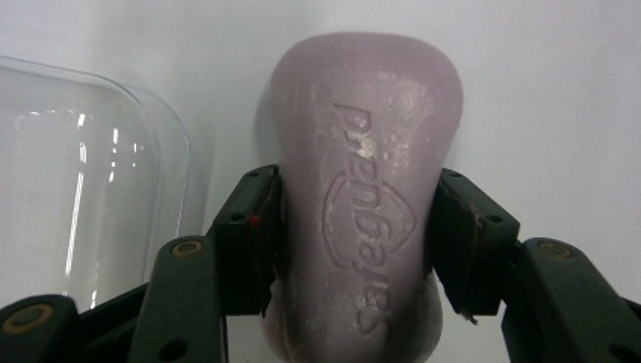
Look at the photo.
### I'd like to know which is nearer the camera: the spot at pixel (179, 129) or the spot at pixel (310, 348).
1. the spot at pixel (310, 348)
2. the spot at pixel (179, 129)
1

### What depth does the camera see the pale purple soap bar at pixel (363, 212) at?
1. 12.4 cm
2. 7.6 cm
2

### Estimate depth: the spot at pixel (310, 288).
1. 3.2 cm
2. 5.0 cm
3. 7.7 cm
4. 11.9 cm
3

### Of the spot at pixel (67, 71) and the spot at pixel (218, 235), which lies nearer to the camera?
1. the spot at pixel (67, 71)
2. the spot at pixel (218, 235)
2

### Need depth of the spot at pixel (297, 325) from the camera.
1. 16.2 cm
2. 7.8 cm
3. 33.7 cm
2

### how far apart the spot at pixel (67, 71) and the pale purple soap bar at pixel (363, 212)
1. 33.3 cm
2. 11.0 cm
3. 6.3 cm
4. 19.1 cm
2

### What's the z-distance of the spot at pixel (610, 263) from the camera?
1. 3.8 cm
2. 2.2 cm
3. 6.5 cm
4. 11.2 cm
4

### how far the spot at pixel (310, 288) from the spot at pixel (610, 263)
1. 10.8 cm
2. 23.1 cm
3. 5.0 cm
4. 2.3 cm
1

